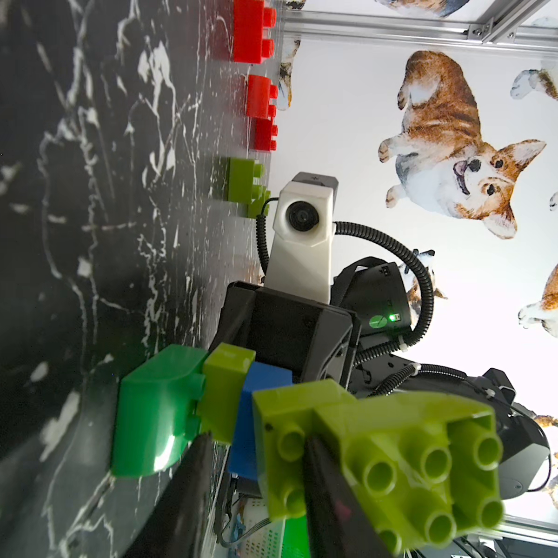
1. What's the left-right separation from the fingertips to the lime green lego brick @ (226, 365)? (in millimetres) Just the number. Use signs: + is left.
+13
2. Determine the axial distance between the fingertips and the lime green lego brick @ (226, 365). (in millimetres) Just the number.
35
